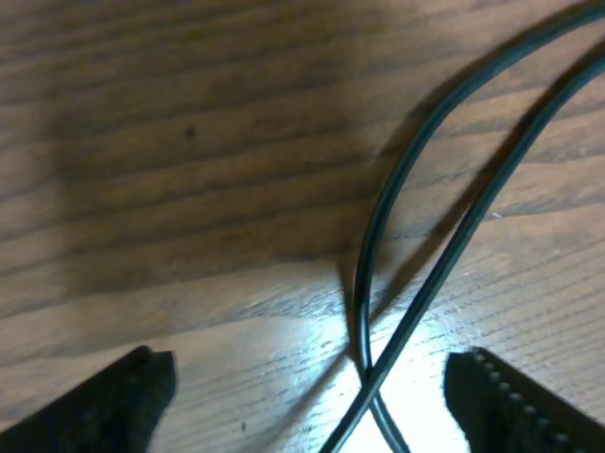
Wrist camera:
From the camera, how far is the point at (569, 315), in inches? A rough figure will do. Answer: 5 inches from the camera.
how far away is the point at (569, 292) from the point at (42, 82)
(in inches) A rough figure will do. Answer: About 7 inches apart.
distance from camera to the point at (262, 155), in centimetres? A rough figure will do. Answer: Around 11 centimetres.
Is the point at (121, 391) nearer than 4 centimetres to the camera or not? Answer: nope
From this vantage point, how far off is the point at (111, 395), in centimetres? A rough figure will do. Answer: Somewhere near 8 centimetres.
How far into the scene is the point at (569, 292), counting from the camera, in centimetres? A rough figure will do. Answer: Maybe 13 centimetres.
